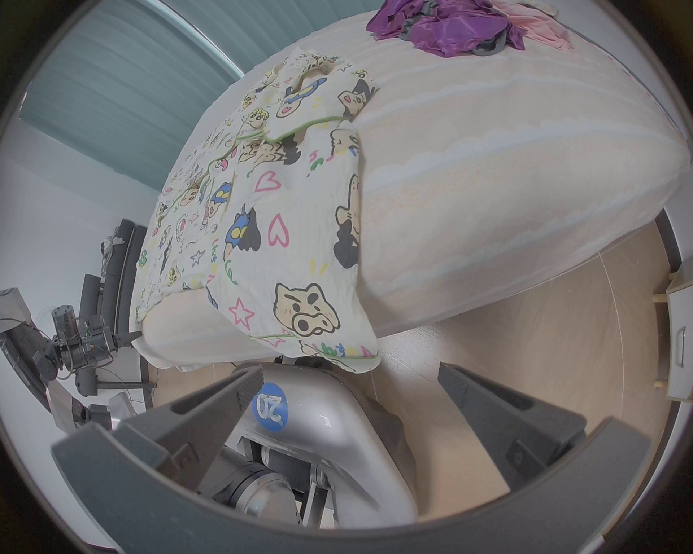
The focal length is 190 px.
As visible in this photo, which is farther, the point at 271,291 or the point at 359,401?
the point at 359,401

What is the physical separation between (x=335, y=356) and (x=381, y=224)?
3.76 inches

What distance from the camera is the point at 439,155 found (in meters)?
0.100

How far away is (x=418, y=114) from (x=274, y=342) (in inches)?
8.89

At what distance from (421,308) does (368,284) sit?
6.6cm

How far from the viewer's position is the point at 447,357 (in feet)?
1.324

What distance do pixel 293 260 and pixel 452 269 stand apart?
0.105 meters

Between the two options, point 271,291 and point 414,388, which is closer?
point 271,291

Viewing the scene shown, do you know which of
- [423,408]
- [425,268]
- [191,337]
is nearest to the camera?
[425,268]

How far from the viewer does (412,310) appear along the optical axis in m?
0.157

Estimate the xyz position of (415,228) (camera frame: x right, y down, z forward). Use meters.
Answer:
(0.040, -0.028, 0.102)

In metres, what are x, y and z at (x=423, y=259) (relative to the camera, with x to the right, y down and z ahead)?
(0.048, -0.011, 0.110)

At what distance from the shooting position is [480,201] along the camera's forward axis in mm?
90

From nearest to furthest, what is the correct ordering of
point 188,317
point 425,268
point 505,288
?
point 425,268, point 505,288, point 188,317

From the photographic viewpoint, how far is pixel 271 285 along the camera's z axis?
0.402ft

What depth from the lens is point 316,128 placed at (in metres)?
0.117

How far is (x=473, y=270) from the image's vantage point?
11.8 cm

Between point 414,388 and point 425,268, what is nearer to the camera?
point 425,268

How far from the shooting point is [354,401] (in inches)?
10.71

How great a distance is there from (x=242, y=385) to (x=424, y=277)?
0.121m

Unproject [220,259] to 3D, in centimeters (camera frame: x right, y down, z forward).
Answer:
(-11.1, -1.6, 14.5)

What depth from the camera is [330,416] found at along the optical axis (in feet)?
0.859

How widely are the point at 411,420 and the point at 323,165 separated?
54.7 centimetres
